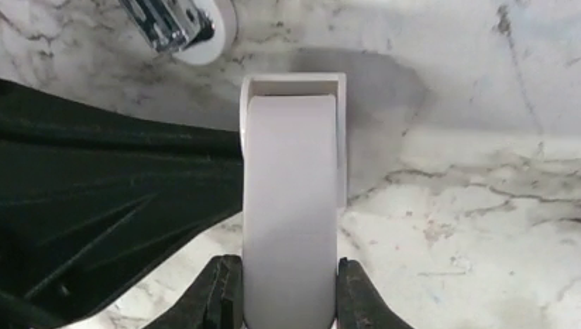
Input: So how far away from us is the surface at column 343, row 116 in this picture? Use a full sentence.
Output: The depth of the surface at column 343, row 116 is 154 mm.
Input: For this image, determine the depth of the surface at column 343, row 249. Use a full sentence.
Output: As far as I can tell, the surface at column 343, row 249 is 223 mm from the camera.
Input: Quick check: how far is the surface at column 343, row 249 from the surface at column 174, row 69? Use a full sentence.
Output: The Euclidean distance from the surface at column 343, row 249 to the surface at column 174, row 69 measures 87 mm.
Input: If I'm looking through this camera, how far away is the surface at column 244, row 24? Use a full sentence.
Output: In this image, the depth of the surface at column 244, row 24 is roughly 187 mm.
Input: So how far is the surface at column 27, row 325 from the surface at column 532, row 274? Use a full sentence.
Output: As the crow flies, the surface at column 27, row 325 to the surface at column 532, row 274 is 158 mm.
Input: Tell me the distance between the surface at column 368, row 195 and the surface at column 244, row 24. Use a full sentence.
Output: distance from the surface at column 368, row 195 to the surface at column 244, row 24 is roughly 68 mm
